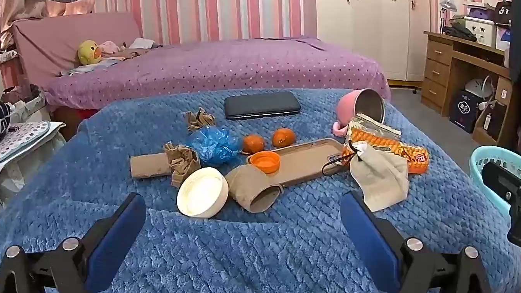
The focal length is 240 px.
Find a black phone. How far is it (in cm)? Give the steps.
Pixel: (262, 105)
Opposite edges: (224, 109), (299, 101)
Size in the image = sqrt((299 - 224)**2 + (109 - 101)**2) = 75 px
Physical size ~ 15.8 cm
Depth = focal length * physical size / size in the image = 240 * 15.8 / 75 = 50.6 cm
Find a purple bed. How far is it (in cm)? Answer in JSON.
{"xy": [226, 68], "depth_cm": 113.7}
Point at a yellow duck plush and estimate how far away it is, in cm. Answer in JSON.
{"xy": [89, 52], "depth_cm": 162.7}
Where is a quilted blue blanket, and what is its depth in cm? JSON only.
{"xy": [242, 268], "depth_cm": 18.1}
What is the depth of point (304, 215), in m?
0.237
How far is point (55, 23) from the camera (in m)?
1.376
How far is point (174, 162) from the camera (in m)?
0.286
